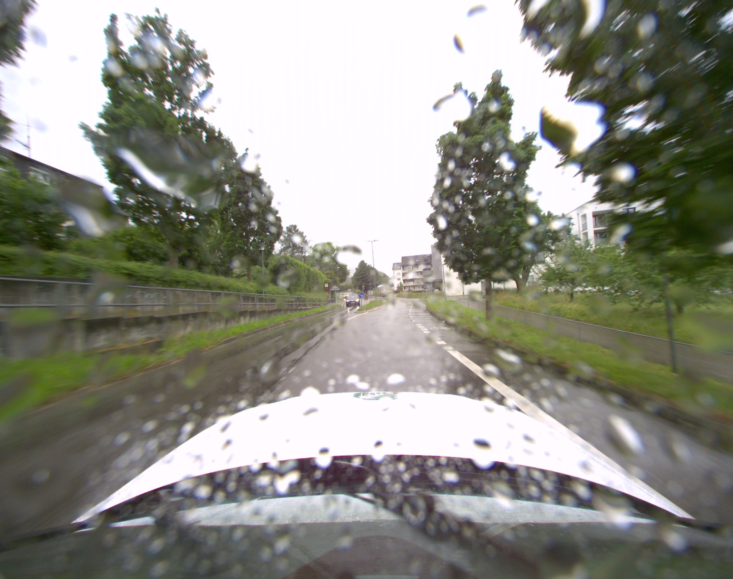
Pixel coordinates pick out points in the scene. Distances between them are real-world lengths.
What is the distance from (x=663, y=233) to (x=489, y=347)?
4.74 metres

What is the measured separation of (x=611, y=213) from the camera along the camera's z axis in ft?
15.6

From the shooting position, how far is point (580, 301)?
2326 cm

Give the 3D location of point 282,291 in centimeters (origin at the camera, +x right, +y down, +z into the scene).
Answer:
(-810, 34, 2478)

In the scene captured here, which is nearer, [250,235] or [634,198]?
[634,198]

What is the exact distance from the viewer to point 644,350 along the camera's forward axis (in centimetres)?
1153

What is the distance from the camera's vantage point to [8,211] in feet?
36.0

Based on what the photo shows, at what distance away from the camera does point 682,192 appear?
392 centimetres

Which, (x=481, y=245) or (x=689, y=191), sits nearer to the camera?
(x=689, y=191)

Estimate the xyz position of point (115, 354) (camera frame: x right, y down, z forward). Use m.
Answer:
(-6.45, 1.67, 6.90)

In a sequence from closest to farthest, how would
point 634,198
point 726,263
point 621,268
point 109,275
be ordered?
point 634,198 < point 726,263 < point 109,275 < point 621,268

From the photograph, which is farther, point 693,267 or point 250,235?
point 250,235

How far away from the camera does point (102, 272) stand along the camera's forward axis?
31.4 ft

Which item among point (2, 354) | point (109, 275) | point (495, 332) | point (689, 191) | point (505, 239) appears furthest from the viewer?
point (505, 239)

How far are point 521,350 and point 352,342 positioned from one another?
182 inches

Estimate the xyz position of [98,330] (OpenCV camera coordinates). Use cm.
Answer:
(-685, 105, 689)

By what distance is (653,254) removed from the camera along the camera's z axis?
4.74 metres

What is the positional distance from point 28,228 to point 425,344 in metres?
17.0

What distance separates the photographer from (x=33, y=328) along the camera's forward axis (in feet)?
18.6

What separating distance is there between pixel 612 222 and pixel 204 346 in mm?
10688

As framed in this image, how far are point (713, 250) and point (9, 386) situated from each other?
11.0 metres

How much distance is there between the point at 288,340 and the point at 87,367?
4.99 metres

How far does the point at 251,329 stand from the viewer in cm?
1218
